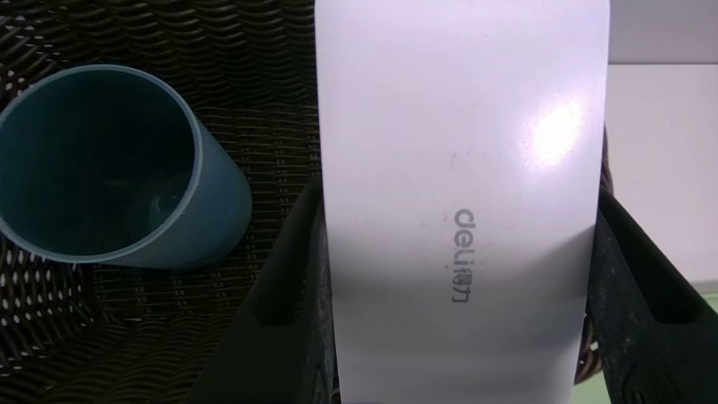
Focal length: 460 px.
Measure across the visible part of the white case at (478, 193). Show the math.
Actual size ≈ 6.5 cm
Endpoints: (325, 193), (597, 193)
Size in the image = 597 - 325 = 272 px
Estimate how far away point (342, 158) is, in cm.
10.6
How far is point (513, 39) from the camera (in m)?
0.100
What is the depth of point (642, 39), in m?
0.305
